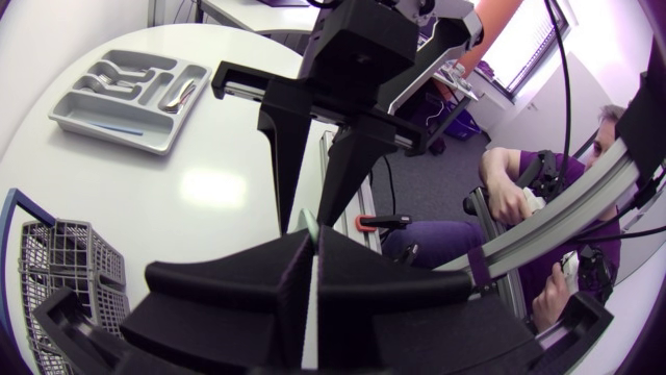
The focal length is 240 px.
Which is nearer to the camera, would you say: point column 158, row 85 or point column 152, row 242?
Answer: point column 152, row 242
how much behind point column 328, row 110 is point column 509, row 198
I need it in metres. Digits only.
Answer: 0.234
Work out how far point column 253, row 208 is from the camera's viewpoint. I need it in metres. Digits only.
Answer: 0.385
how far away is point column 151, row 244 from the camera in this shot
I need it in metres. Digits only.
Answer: 0.278
